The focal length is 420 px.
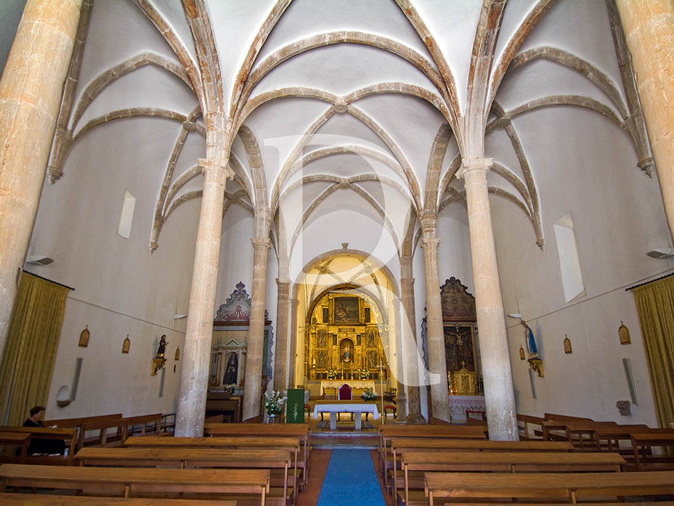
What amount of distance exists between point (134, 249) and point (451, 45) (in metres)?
10.7

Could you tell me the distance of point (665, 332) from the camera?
28.5 feet

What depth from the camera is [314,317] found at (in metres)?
31.9

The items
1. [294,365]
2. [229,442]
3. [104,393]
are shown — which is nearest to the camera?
[229,442]

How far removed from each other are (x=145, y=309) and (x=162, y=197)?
374 cm

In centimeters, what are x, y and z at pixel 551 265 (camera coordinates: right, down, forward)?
(686, 40, 1340)

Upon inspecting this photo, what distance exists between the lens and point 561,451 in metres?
5.28

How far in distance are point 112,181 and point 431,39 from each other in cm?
914

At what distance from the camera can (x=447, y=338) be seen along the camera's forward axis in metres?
17.8

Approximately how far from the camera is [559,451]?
17.2ft

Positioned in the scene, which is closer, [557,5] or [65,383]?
[557,5]

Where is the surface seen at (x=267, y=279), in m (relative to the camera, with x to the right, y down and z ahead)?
(-3.11, 1.19, 18.83)

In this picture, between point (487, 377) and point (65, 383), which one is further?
point (65, 383)

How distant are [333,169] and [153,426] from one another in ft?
36.3

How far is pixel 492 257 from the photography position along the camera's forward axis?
26.5 feet

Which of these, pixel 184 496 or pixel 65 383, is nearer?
pixel 184 496

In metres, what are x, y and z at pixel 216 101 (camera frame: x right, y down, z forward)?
(-2.64, -3.31, 9.22)

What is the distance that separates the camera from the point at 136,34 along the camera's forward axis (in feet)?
30.1

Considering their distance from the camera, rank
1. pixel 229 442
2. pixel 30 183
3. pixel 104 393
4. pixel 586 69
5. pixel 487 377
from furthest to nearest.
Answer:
pixel 104 393 > pixel 586 69 > pixel 487 377 > pixel 229 442 > pixel 30 183

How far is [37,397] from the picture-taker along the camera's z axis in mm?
8993

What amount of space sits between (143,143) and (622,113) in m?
12.4

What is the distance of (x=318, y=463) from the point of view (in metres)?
9.21

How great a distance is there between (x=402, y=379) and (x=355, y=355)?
44.6 ft
